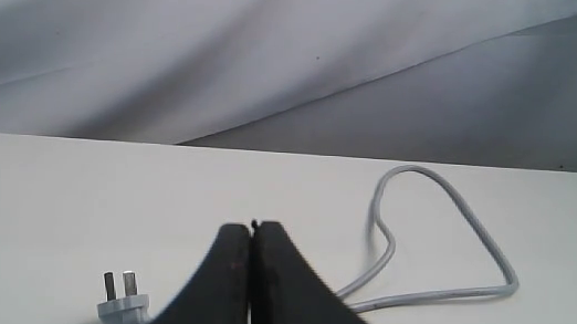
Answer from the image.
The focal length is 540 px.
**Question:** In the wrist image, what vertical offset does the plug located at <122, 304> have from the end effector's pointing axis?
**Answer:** down: 0.171 metres

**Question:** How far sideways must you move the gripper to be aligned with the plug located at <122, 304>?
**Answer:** left: 0.089 metres

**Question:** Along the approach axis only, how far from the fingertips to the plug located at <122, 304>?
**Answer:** approximately 0.217 metres

